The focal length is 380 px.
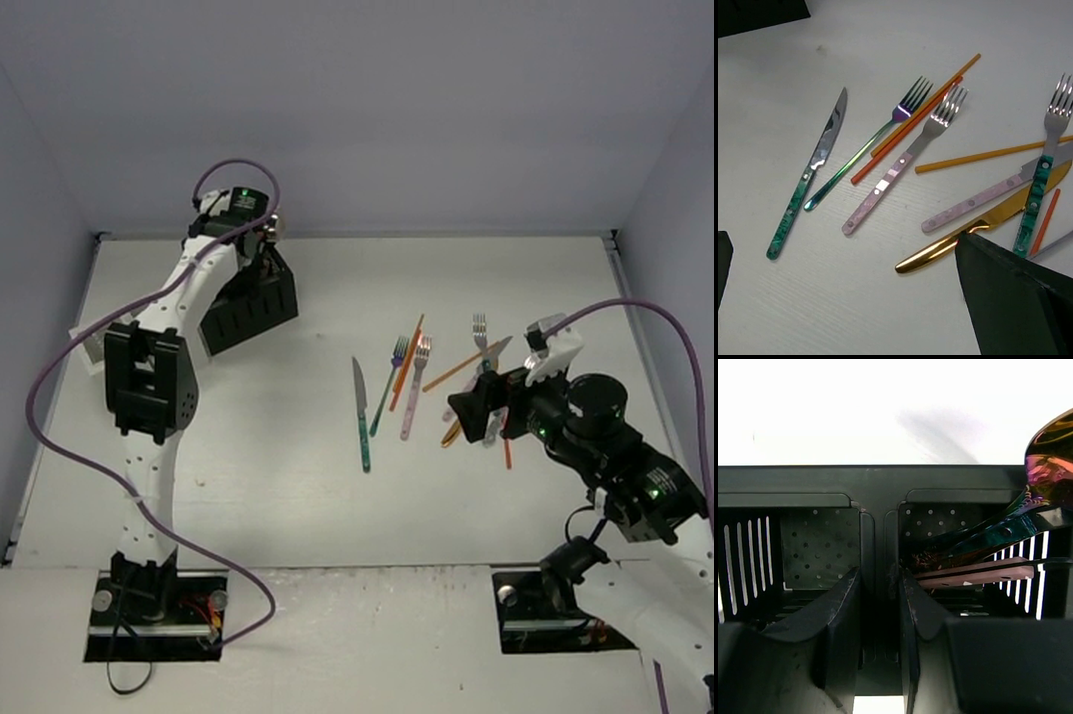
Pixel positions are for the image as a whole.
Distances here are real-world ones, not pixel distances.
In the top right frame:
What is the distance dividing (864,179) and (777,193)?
105mm

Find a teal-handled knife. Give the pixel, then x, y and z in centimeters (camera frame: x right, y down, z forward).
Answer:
(801,189), at (-10.9, 1.3, 42.9)

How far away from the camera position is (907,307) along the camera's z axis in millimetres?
374

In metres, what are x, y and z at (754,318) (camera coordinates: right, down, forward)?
(-0.149, 0.149, 0.380)

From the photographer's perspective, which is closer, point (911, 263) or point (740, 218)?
point (911, 263)

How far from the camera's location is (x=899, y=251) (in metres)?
0.397

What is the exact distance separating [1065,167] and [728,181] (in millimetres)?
381

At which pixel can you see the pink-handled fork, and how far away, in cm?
[897,165], 42.8 cm

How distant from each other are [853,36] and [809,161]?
19.6 centimetres

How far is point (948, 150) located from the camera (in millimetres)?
439

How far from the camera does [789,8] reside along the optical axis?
51.6 centimetres

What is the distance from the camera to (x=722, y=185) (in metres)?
0.446

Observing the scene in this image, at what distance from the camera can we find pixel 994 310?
4.52 inches

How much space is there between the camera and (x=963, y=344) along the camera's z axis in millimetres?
358

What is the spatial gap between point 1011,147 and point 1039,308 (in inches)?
14.20

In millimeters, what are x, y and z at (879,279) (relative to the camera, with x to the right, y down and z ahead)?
(-16, 104, 387)

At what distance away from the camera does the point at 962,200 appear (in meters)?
0.414

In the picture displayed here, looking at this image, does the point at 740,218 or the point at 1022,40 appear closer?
the point at 740,218

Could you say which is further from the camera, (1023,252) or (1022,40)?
(1022,40)
